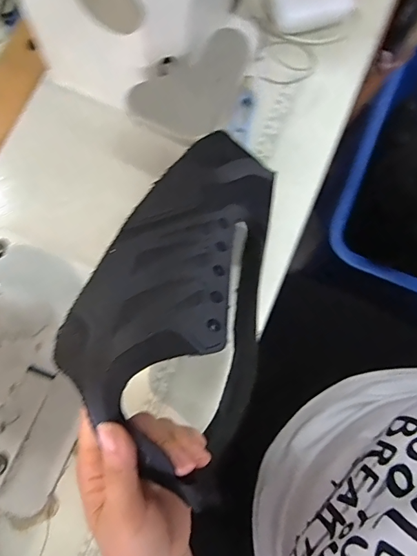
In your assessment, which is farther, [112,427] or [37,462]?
[37,462]

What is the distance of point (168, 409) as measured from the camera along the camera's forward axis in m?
0.36

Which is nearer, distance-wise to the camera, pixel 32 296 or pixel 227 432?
pixel 32 296

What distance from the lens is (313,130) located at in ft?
1.34

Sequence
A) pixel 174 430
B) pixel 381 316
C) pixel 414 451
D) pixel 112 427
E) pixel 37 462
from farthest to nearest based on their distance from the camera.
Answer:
pixel 381 316
pixel 37 462
pixel 414 451
pixel 174 430
pixel 112 427

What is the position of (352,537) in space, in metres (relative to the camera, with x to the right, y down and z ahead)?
(0.085, 0.154, 0.244)

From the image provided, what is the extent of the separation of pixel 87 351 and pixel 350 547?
19.2 cm

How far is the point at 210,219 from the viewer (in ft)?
0.93

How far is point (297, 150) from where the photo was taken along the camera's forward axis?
40.4cm

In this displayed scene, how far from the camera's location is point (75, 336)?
0.24 meters

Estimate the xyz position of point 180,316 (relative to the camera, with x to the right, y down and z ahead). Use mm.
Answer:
(-16, 22, 238)

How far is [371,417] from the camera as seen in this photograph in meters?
0.37

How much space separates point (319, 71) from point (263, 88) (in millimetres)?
61

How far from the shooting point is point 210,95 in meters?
0.34

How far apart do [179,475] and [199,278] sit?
0.363 feet

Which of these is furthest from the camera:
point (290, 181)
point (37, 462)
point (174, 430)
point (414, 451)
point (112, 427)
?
point (290, 181)

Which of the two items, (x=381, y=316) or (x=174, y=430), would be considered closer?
(x=174, y=430)

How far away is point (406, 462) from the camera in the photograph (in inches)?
10.30

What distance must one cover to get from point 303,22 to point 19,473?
0.50 m

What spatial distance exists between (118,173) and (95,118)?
0.194 ft

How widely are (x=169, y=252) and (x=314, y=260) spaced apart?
0.34m

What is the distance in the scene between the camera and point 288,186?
1.298ft

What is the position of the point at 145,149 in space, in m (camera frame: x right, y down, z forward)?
(-0.060, -0.123, 0.393)
